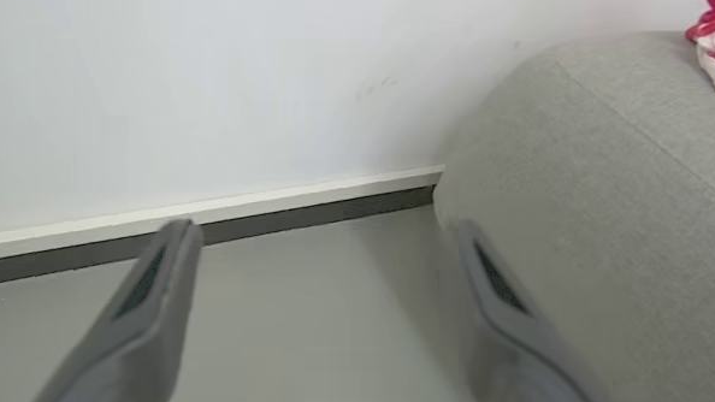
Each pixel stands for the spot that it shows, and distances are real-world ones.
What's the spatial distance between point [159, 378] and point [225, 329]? approx. 57.6 centimeters
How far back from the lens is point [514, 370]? approx. 7.9 centimeters
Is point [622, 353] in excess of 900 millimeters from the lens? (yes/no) no
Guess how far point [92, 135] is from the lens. approx. 54.3 centimeters
